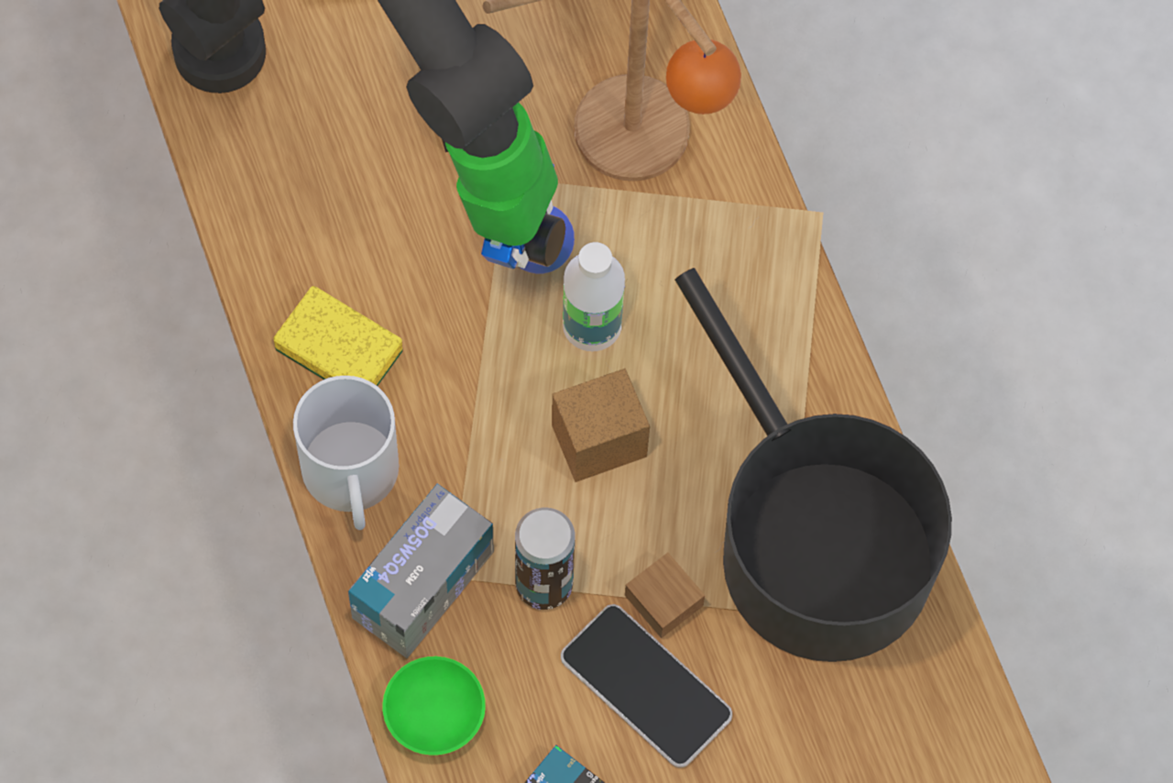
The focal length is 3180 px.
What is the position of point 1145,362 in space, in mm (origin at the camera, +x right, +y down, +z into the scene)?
(662, -34, 3762)

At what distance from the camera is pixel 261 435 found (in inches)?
145.90

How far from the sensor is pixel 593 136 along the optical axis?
307.5 centimetres

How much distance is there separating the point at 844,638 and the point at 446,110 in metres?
0.65

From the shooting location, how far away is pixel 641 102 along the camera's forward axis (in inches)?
119.37

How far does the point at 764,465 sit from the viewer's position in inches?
114.25

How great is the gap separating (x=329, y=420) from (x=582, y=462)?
242mm

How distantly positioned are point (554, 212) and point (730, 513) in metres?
0.34

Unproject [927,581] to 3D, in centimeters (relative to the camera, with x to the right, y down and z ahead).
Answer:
(31.3, 17.4, 291.5)

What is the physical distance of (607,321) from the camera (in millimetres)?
2942

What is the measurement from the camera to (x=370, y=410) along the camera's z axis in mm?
2926

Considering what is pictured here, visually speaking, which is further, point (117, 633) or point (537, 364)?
point (117, 633)

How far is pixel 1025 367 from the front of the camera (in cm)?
375.7

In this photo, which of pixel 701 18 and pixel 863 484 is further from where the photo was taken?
pixel 701 18

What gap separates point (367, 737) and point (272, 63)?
846mm

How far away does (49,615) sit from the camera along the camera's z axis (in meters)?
3.62

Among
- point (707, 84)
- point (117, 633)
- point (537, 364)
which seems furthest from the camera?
point (117, 633)
